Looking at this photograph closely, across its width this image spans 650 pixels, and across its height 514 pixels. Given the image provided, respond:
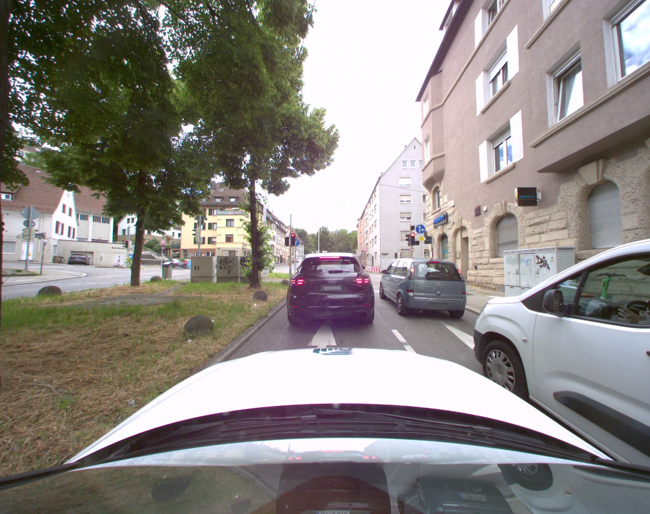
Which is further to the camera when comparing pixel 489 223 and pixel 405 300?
pixel 489 223

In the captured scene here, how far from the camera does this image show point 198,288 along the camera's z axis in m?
9.51

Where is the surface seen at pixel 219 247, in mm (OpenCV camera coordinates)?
(-21330, -1544, 47081)

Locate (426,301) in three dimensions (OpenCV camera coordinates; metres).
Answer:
(2.48, 1.15, 6.18)

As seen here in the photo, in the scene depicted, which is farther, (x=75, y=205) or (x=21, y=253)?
(x=75, y=205)

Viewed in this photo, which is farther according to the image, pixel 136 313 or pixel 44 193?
pixel 44 193

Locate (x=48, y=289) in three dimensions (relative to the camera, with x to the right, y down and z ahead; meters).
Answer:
(-12.26, 1.47, 10.61)

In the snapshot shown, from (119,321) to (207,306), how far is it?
6.63 ft

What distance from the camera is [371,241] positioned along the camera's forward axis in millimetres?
46810

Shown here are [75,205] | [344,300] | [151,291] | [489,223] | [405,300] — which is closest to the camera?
[344,300]

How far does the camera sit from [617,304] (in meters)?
1.86

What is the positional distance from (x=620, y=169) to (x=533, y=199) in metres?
2.26

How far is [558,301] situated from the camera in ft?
6.90

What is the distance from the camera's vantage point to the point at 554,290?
218 centimetres

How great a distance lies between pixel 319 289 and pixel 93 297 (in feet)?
25.4

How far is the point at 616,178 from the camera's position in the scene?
229 inches

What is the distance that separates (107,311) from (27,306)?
283 cm

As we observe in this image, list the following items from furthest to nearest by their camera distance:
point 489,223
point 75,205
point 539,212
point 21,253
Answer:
point 75,205 > point 21,253 > point 489,223 > point 539,212

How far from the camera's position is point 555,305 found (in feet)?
6.76

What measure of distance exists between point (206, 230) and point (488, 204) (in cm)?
5164

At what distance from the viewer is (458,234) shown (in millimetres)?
13747

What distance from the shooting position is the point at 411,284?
628 cm

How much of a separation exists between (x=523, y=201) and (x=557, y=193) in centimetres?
84
